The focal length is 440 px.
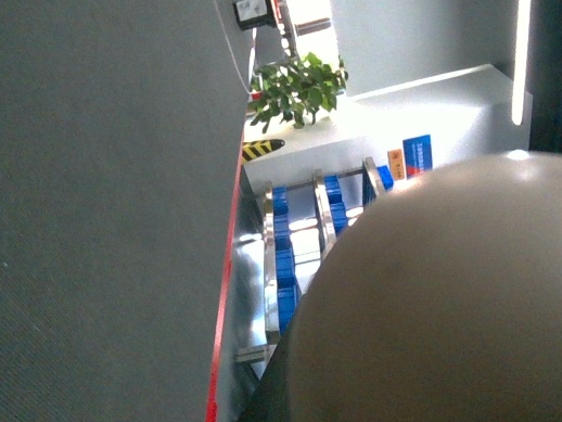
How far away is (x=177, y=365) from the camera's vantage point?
0.470 meters

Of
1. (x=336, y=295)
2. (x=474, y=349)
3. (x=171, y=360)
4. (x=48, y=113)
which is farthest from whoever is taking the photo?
(x=171, y=360)

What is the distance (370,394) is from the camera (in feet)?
0.271

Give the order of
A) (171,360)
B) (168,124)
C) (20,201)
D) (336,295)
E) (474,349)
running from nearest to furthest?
(474,349)
(336,295)
(20,201)
(171,360)
(168,124)

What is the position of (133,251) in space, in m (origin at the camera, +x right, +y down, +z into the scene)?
(-0.144, 0.039, 0.438)

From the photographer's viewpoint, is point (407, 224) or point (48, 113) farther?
point (48, 113)

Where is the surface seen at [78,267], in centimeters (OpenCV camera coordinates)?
(-15.5, 4.3, 34.4)

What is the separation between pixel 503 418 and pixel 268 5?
5.368 feet

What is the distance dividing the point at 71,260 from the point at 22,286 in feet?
0.180

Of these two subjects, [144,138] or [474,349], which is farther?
[144,138]

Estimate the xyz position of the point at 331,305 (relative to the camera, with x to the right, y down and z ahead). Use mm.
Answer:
(11, 21, 95)

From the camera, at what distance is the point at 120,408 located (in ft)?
1.158

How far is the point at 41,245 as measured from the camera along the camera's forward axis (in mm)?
309

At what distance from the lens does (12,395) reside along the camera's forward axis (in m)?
0.256

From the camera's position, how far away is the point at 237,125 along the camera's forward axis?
3.664ft

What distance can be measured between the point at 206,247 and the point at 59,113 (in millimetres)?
331

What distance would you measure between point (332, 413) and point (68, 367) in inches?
10.84

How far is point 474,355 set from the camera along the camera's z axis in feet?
0.241

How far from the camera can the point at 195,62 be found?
33.80 inches

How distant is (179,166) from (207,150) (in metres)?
0.171

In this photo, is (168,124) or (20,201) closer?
(20,201)

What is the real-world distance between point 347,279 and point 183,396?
0.430 meters

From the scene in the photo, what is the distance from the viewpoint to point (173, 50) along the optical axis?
28.83 inches
